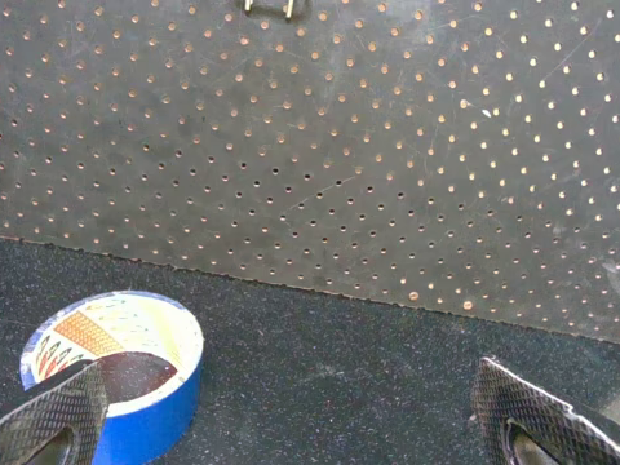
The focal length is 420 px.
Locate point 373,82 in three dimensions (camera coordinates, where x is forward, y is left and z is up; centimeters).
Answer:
(31.2, -4.6, 11.0)

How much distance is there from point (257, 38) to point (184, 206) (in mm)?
146

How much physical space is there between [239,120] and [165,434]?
222 millimetres

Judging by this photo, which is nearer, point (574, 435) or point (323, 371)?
point (574, 435)

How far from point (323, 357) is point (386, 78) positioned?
0.681 ft

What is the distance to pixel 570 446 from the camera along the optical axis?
6.8 cm

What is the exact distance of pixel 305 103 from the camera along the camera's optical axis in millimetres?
319

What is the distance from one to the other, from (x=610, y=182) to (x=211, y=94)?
317 mm

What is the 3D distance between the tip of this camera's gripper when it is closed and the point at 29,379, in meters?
0.154

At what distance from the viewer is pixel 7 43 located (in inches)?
11.78

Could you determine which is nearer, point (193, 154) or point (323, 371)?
point (323, 371)

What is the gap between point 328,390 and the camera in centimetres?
28.0

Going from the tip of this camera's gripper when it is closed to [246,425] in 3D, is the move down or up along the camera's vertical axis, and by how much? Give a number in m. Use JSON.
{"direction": "down", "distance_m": 0.082}

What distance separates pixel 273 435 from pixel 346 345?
0.097 meters

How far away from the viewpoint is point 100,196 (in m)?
0.351

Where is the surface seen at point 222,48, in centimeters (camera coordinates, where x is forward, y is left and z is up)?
(30.3, 6.3, 13.3)

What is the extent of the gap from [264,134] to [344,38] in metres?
0.090

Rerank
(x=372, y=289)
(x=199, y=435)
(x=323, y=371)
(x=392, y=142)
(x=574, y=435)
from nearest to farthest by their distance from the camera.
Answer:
(x=574, y=435) → (x=199, y=435) → (x=323, y=371) → (x=392, y=142) → (x=372, y=289)

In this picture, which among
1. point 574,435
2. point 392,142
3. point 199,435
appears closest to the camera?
point 574,435

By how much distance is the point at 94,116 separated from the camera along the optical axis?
323mm

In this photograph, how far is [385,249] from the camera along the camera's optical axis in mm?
367

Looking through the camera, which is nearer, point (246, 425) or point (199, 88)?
point (246, 425)

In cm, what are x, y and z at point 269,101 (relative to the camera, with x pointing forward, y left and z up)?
(31.9, 3.1, 9.9)

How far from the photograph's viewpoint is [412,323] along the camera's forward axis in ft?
1.181

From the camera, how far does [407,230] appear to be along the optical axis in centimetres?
35.9

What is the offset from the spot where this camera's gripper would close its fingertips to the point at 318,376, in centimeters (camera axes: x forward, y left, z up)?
(19.0, -1.0, -6.7)

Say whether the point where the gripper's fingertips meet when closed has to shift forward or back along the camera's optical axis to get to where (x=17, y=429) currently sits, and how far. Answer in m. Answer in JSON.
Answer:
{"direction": "back", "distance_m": 0.034}
